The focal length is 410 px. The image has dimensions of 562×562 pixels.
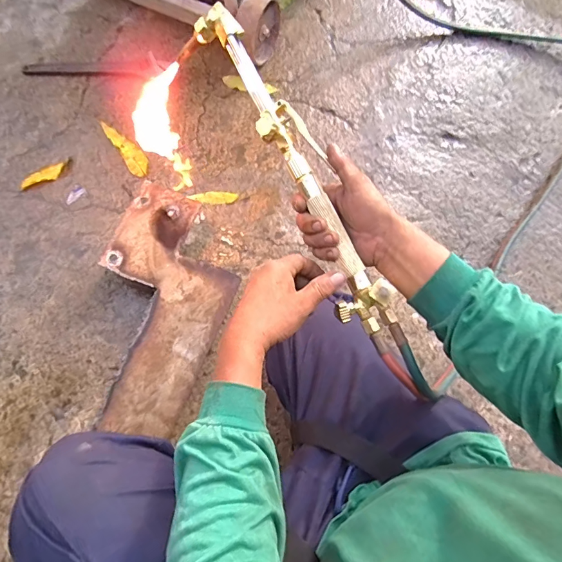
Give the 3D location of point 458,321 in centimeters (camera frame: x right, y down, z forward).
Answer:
(17.8, 4.0, 40.7)

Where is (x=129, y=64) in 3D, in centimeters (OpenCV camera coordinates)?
(-38.8, -55.5, 104.4)

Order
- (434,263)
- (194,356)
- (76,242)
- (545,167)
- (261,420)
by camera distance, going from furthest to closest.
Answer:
1. (545,167)
2. (76,242)
3. (194,356)
4. (434,263)
5. (261,420)

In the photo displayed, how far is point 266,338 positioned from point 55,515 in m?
0.289

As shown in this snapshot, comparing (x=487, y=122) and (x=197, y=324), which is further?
(x=487, y=122)

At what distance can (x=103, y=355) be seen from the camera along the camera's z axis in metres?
0.803

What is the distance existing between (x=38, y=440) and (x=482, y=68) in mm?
1333

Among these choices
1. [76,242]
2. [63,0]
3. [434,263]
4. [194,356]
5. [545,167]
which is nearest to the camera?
[434,263]

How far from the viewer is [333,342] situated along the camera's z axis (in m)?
0.603

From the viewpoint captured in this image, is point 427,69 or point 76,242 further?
point 427,69

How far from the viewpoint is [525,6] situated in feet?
3.900

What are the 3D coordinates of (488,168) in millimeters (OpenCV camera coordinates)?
(502, -273, 982)

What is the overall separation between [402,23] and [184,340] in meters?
1.019

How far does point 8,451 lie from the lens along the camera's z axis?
752mm

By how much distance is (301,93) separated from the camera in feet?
3.306

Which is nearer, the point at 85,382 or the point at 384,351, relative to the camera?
the point at 384,351

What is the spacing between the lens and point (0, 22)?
1.127 m

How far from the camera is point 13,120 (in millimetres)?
1008

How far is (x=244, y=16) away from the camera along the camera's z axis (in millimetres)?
922

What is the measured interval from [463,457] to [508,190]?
0.727 m

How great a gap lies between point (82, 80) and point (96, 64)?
6.0 cm

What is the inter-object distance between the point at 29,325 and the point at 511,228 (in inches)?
42.01

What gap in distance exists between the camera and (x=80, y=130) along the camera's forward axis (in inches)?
38.72
